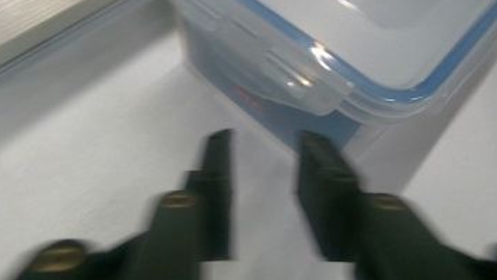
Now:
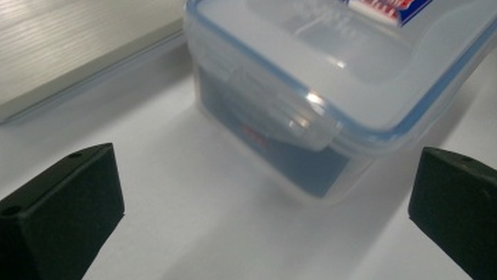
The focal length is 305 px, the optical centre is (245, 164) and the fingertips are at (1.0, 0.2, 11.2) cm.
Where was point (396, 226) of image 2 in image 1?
[411, 195]
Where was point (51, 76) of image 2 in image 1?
[13, 32]
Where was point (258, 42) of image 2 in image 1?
out of view
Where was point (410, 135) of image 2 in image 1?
[438, 94]
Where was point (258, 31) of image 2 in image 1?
out of view
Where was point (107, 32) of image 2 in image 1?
out of view
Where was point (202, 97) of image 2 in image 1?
[189, 54]
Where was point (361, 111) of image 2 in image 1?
[377, 66]
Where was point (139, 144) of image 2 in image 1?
[120, 111]
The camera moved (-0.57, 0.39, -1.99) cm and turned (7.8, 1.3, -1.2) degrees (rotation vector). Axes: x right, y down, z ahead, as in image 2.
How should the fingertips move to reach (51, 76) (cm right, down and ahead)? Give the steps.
In image 1: (13, 32)
Lens distortion: small
Without the rotation = (13, 32) rotated by (-7.8, -1.3, 1.2) degrees = (16, 72)
Parallax in x = 16 - 51 = -35 px
Pixels from centre = 16 - 245 = -229 px
Depth = (focal length * move right - pixels from centre * move ahead) / parallax = (305 * (-0.57) - (-229) * (-1.99)) / (-35) = (-173.85 - 455.71) / (-35) = -629.56 / (-35) = 18.0 cm
Right of the camera ~ -11.6 cm
Down from the camera ~ -5.2 cm
From the fingertips = (right, down, depth) - fingertips = (-11.6, -5.2, 18.0) - (1.0, 0.2, 11.2) = (-12.6, -5.4, 6.8) cm
Between the fingers? no
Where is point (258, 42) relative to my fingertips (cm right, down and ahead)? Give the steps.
In image 1: out of view, so can't triangulate
Depth by eye ~ 13.8 cm
Right of the camera = (x - centre x) * depth / focal length = (258 - 245) * 13.8 / 305 = 0.6 cm
Down from the camera = (y - centre y) * depth / focal length = (42 - 164) * 13.8 / 305 = -5.5 cm
From the fingertips = (right, down, depth) - fingertips = (0.6, -5.5, 13.8) - (1.0, 0.2, 11.2) = (-0.4, -5.7, 2.6) cm
Between the fingers? no
